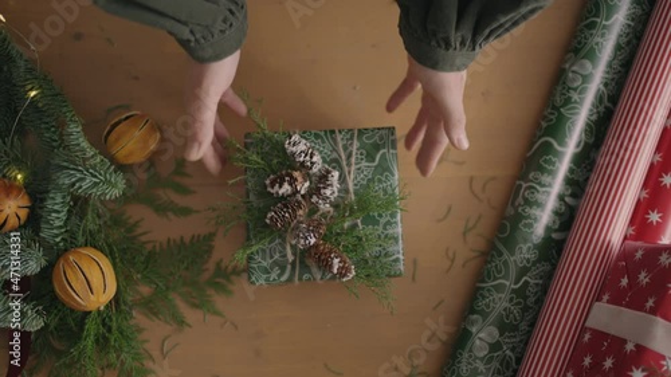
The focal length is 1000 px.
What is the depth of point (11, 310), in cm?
136.4
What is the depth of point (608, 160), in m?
1.420
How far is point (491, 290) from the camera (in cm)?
145.0
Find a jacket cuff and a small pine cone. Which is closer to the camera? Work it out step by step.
Jacket cuff: pixel (436, 54), depth ≈ 117.0 cm
Small pine cone: pixel (332, 260), depth ≈ 134.4 cm
Compare the depths: 117.0 < 134.4
Closer to the camera: jacket cuff
